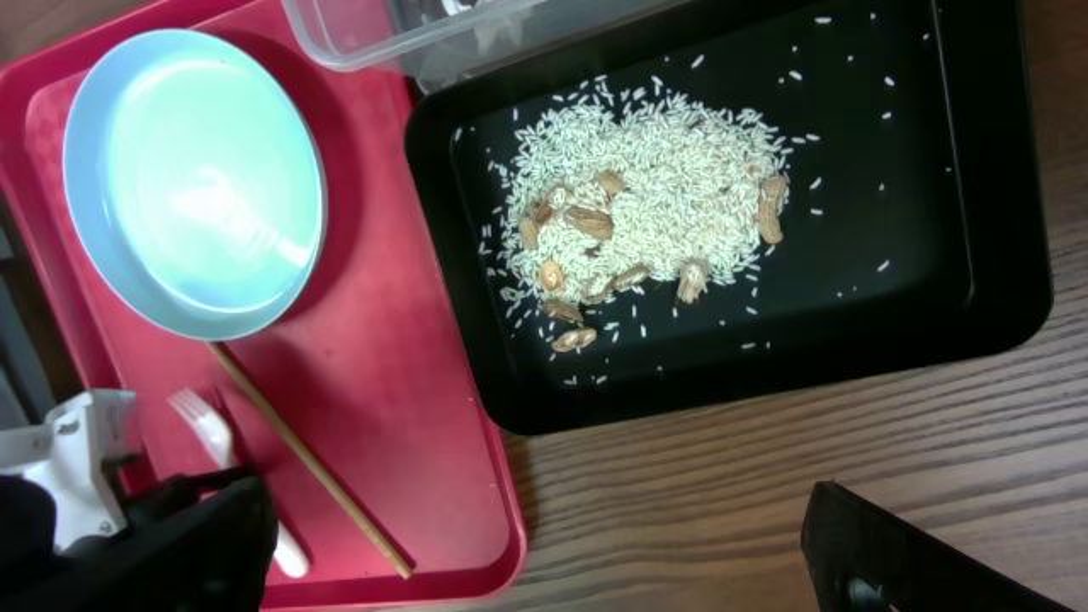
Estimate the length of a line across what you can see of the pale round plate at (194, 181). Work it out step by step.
True size: about 18.5 cm
Opposite edges: (123, 43), (264, 326)
Size in the image = sqrt((264 - 123)^2 + (326 - 43)^2) = 316 px
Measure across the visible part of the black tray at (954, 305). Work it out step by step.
True size: about 27.4 cm
Opposite edges: (437, 250), (1033, 143)
Size in the image = sqrt((1033 - 437)^2 + (250 - 143)^2) = 606 px
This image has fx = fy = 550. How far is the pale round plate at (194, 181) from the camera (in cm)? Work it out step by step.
Depth = focal length * true size / size in the image = 550 * 18.5 / 316 = 32.2 cm
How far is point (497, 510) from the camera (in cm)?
35.9
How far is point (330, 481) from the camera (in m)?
0.379
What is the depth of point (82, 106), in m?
0.335
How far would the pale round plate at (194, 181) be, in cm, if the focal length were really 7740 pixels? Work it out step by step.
Depth = focal length * true size / size in the image = 7740 * 18.5 / 316 = 453.1 cm
